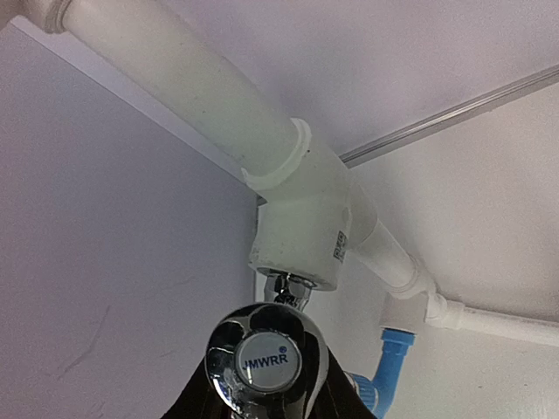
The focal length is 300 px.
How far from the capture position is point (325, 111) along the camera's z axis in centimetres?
46.4

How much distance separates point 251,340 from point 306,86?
0.421 meters

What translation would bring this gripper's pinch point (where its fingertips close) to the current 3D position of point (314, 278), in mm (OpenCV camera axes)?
(16, -23, 19)

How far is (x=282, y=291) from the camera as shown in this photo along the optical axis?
0.115m

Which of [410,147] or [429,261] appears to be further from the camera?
[410,147]

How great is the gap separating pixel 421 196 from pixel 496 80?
24.9 cm

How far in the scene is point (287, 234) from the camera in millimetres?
115

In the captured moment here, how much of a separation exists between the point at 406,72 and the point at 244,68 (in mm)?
242

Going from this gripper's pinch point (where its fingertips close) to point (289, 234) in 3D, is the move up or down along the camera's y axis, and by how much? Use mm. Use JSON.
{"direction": "up", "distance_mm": 40}

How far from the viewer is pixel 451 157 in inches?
15.32

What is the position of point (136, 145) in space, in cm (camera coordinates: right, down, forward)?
(-21.7, -9.4, 43.7)

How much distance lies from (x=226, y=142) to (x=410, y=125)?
461 mm

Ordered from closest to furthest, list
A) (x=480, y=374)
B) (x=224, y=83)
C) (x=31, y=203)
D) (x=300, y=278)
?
(x=224, y=83)
(x=300, y=278)
(x=480, y=374)
(x=31, y=203)

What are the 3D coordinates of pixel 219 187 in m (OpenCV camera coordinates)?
(-0.101, -0.033, 0.569)

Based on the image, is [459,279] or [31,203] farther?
[459,279]

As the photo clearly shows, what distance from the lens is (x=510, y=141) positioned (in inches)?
12.95

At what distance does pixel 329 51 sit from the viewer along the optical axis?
0.371m

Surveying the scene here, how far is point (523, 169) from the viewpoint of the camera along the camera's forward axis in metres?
0.303

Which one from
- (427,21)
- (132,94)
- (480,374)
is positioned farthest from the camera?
(132,94)

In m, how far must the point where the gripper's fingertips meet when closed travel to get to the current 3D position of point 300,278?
0.032

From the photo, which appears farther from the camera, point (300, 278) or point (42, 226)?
point (42, 226)

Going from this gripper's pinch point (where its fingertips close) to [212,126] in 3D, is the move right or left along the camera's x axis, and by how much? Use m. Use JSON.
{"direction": "left", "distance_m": 0.020}

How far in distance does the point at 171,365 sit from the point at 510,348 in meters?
0.435

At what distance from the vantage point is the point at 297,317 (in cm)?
6.5

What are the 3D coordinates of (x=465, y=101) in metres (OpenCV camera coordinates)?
(0.329, -0.175, 0.414)

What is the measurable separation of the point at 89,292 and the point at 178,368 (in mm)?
166

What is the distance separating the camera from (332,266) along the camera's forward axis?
0.115m
